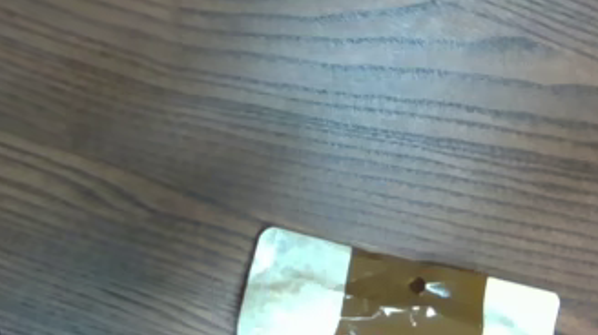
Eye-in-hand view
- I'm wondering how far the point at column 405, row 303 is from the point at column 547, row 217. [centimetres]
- The point at column 405, row 303 lies at a distance from the point at column 547, row 217 of about 8.4 centimeters.
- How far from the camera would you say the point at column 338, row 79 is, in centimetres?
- From where the picture was taken, the point at column 338, row 79 is about 27.1 centimeters away.
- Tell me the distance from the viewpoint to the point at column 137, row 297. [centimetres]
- The z-distance from the camera to the point at column 137, row 297 is 27.7 centimeters.
